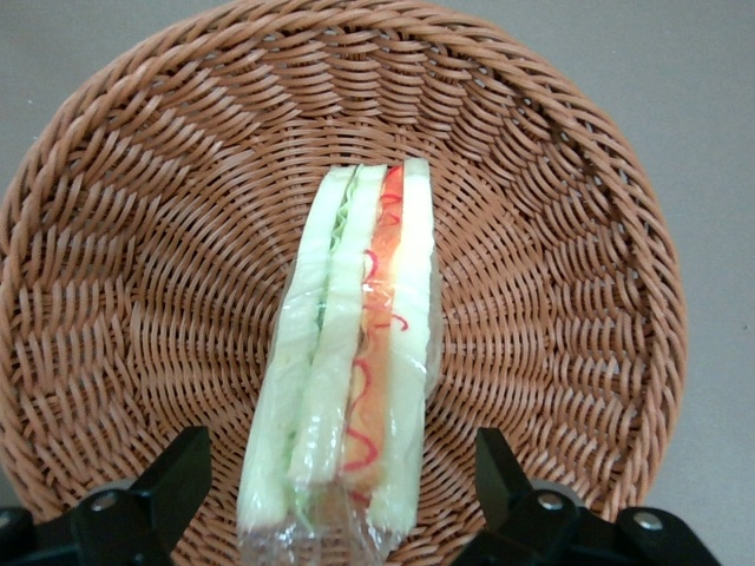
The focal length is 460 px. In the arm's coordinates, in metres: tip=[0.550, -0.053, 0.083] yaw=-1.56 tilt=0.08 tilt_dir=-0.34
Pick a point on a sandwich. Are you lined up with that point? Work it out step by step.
Sandwich: at (354, 367)
Where the gripper would land: (346, 435)
Error right in the picture: about 0.004 m
Error up in the picture: about 0.031 m
Picture right, in the arm's axes = (cos(yaw), sin(yaw)) = (cos(-1.56), sin(-1.56)) = (0.011, -1.000)
Picture up, in the arm's axes = (-sin(yaw), cos(yaw)) = (1.000, 0.011)
Move = error right * picture right + error up * picture up = 0.004 * (0.011, -1.000) + 0.031 * (1.000, 0.011) = (0.031, -0.004) m
New position = tip + move = (0.550, -0.053) + (0.031, -0.004) = (0.581, -0.057) m
Distance to move = sqrt(0.031^2 + (-0.004)^2) = 0.031 m
Lined up (within 0.02 m)? 0.031 >= 0.02, so no
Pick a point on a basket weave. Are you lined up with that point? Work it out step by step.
Basket weave: at (142, 258)
Where the gripper would land: (346, 435)
Error right in the picture: about -0.102 m
Error up in the picture: about 0.062 m
Picture right, in the arm's axes = (cos(yaw), sin(yaw)) = (cos(-1.56), sin(-1.56)) = (0.011, -1.000)
Picture up, in the arm's axes = (-sin(yaw), cos(yaw)) = (1.000, 0.011)
Move = error right * picture right + error up * picture up = -0.102 * (0.011, -1.000) + 0.062 * (1.000, 0.011) = (0.061, 0.103) m
New position = tip + move = (0.550, -0.053) + (0.061, 0.103) = (0.611, 0.050) m
Distance to move = sqrt(0.061^2 + 0.103^2) = 0.120 m
Lined up (within 0.02 m)? 0.120 >= 0.02, so no
